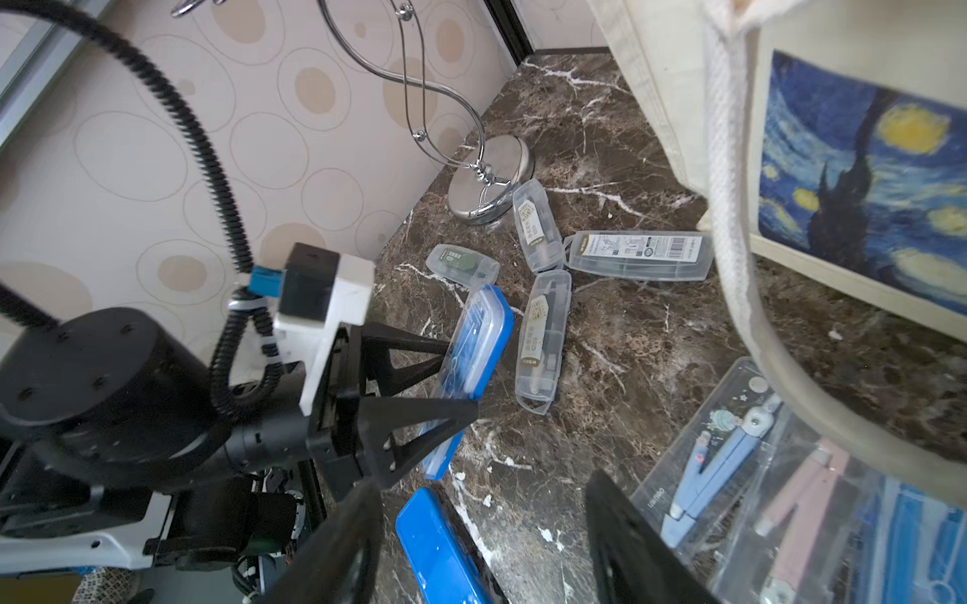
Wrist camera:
**Question:** What move do the gripper fingers need, in their own frame, to reach the blue case at (x=444, y=569), in centimeters?
**Answer:** left: 3.4 centimetres, down: 24.2 centimetres and forward: 10.4 centimetres

